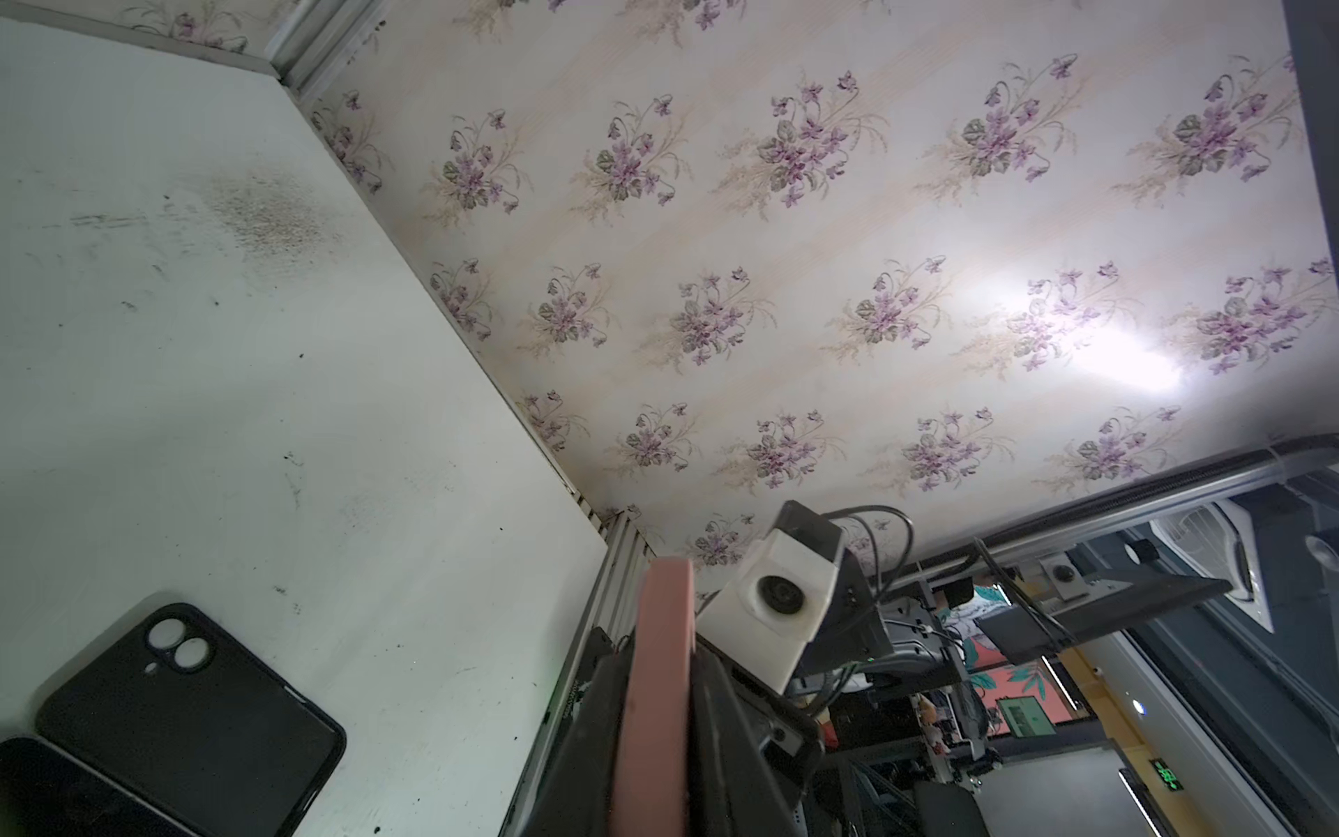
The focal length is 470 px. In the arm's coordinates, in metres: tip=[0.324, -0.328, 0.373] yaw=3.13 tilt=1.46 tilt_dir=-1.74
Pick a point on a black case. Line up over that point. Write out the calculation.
Black case: pixel (211, 739)
Where the gripper would land: (656, 684)
Offset right in the image: about 0.028 m, after correcting for the viewing angle (in raw pixels, the point is left of the landing spot)
Offset up in the image: about 0.073 m, after correcting for the viewing angle (in raw pixels, the point is below the landing spot)
Image right, in the arm's axes = (cos(yaw), sin(yaw)) = (cos(3.13), sin(3.13)) = (-1.000, 0.012)
Image up, in the arm's axes = (-sin(yaw), cos(yaw)) = (-0.012, -1.000)
Move = offset right * image right + offset up * image up = 0.028 * (-1.000, 0.012) + 0.073 * (-0.012, -1.000) = (-0.029, -0.073) m
New position = tip + move = (0.324, -0.328) + (-0.029, -0.073) = (0.295, -0.401) m
Length of the move = sqrt((-0.029)^2 + (-0.073)^2) = 0.079 m
Lined up already (within 0.02 m)? 0.079 >= 0.02, so no
